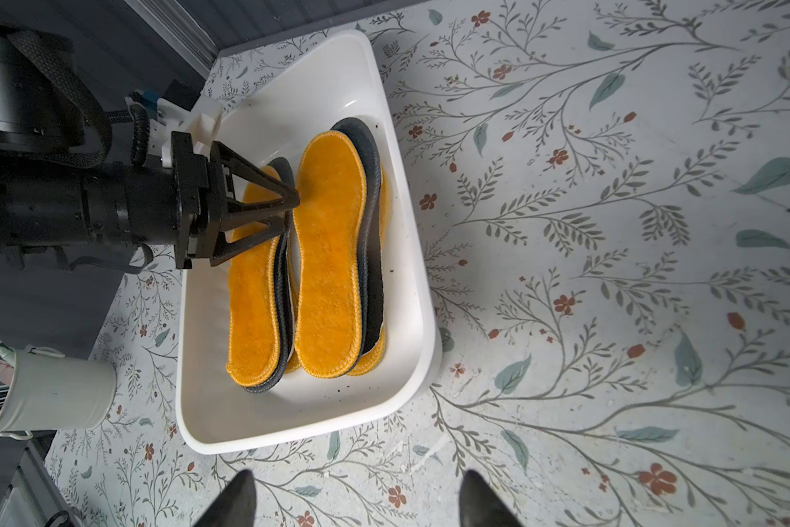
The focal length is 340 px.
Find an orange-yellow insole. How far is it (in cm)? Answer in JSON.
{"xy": [329, 211], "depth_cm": 31.9}
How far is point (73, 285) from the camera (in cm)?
56.5
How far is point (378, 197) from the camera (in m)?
0.315
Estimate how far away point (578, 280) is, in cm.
24.2
